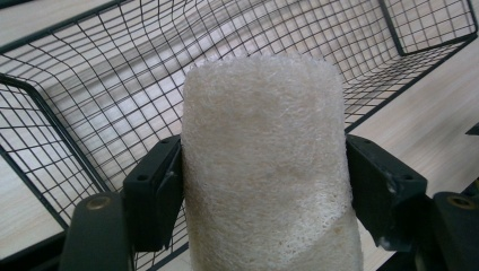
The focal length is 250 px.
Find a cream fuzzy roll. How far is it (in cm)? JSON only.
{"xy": [271, 218], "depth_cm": 7.4}
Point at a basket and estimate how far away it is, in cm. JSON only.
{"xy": [92, 77], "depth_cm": 20.0}
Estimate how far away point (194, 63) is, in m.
0.227
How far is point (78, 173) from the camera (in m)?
0.198
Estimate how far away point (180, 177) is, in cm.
8.6
